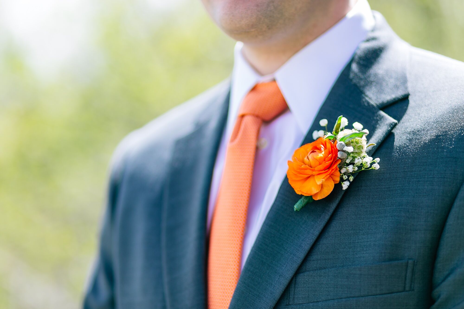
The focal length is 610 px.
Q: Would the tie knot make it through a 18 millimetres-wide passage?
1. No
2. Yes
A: 1.
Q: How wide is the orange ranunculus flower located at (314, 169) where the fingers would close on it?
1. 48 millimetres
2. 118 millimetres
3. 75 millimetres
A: 1.
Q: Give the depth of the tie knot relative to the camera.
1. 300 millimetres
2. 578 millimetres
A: 2.
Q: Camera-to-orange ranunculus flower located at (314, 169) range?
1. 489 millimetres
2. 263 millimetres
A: 1.
